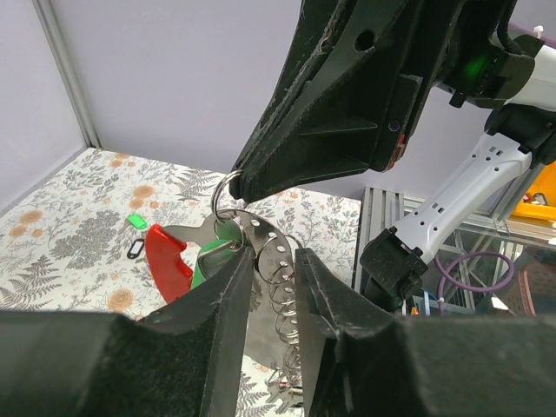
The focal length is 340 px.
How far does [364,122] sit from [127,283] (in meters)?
0.54

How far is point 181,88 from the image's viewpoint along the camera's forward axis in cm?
75.9

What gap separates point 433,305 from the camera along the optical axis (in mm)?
582

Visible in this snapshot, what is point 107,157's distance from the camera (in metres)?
0.84

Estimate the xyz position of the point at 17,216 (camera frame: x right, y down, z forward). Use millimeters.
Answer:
(-532, 7, 678)

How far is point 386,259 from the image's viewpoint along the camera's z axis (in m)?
0.47

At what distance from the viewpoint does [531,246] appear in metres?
0.70

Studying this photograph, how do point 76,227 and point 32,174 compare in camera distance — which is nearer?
point 76,227

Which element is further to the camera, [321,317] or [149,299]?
[149,299]

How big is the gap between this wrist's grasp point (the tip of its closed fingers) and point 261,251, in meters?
0.005

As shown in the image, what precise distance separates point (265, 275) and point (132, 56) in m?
0.76

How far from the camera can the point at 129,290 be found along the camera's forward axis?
0.57m

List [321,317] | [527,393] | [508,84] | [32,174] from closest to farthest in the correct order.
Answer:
[527,393] < [321,317] < [508,84] < [32,174]

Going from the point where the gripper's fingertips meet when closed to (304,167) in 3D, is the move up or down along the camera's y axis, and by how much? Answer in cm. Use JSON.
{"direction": "up", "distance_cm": 4.0}

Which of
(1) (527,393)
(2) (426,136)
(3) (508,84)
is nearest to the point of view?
(1) (527,393)

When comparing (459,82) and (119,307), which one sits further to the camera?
(119,307)

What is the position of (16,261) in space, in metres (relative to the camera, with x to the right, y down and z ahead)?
(-0.471, 0.087, 0.596)

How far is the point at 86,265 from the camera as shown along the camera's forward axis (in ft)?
1.97

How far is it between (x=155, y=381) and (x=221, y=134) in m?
0.81

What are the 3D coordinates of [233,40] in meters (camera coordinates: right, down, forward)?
(-0.093, -0.342, 0.665)

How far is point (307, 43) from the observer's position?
148 millimetres

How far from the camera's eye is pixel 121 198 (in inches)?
28.93

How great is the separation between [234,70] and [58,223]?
0.47m

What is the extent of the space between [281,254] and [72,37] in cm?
85.2

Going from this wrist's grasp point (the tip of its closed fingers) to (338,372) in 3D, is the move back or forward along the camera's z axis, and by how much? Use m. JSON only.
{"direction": "back", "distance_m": 0.095}

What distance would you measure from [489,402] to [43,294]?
2.208ft

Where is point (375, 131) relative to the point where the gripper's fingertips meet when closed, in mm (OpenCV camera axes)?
(52, -60, 21)
